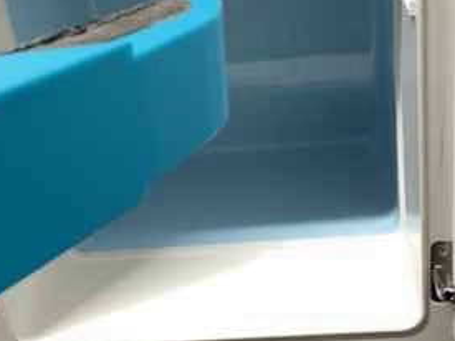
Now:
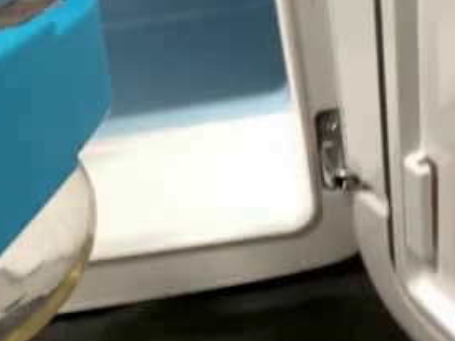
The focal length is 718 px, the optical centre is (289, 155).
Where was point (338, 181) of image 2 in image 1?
[447, 296]
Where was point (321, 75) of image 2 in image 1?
[441, 215]
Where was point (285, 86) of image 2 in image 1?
[395, 211]
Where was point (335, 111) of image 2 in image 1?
[448, 241]
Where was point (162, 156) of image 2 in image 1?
[295, 259]
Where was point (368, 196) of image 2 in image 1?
out of view
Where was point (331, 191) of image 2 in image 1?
[439, 302]
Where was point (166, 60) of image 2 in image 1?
[293, 179]
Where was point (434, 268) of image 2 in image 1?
out of view
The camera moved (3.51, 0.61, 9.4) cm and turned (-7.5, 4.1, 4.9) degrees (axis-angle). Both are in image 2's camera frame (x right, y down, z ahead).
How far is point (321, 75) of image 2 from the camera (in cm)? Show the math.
In image 1: (441, 215)
Lens distortion: small
With the camera's turn undone = (441, 215) rotated by (7.5, -4.1, -4.9) degrees = (388, 110)
Parallax in x = 388 − 321 = 67 px
Pixels from centre = 388 − 289 = 99 px
Depth = (focal length × move right − pixels from centre × move ahead) ÷ parallax = (718 × 3.51 − 99 × 9.4) ÷ 67 = (2520.18 − 930.6) ÷ 67 = 1589.58 ÷ 67 = 23.7 cm
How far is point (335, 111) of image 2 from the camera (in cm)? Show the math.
In image 1: (448, 241)
Lens distortion: small
With the camera's turn undone = (448, 241) rotated by (7.5, -4.1, -4.9) degrees = (397, 135)
Parallax in x = 397 − 335 = 62 px
Pixels from centre = 397 − 289 = 108 px
Depth = (focal length × move right − pixels from centre × move ahead) ÷ parallax = (718 × 3.51 − 108 × 9.4) ÷ 62 = (2520.18 − 1015.2) ÷ 62 = 1504.98 ÷ 62 = 24.3 cm
